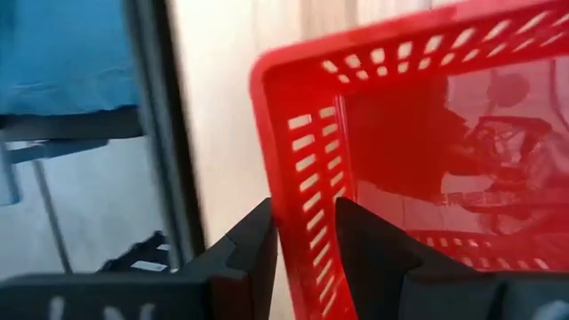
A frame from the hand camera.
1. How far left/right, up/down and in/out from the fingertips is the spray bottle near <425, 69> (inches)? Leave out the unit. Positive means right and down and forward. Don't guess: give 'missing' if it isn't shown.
missing
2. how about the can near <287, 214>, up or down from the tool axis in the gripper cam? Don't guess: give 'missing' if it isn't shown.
missing
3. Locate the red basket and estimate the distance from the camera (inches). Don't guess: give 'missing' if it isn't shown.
<304, 190>, 3.9 in
